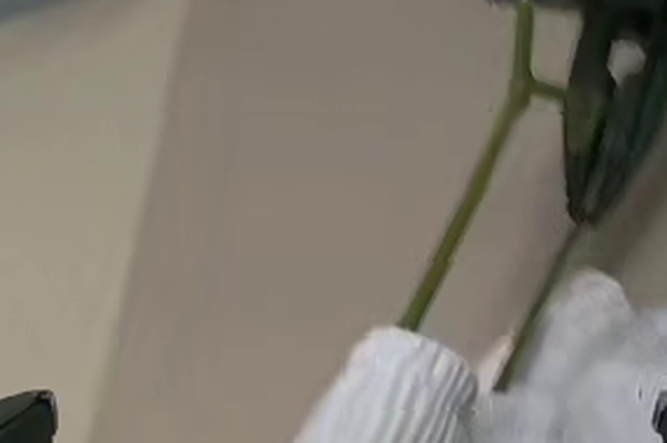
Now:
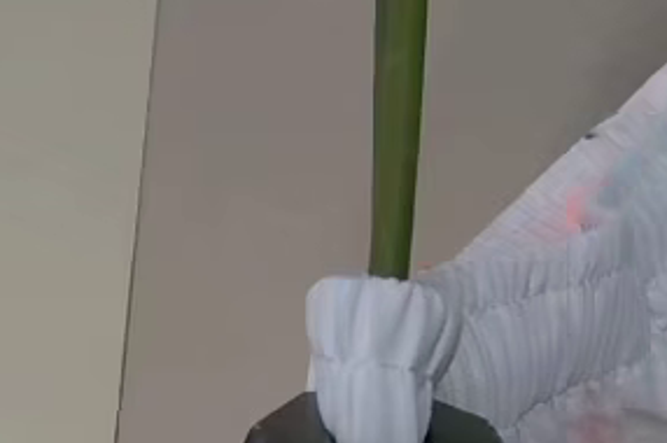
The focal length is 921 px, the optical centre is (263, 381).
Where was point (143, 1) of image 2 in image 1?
[135, 196]
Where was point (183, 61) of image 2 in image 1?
[162, 247]
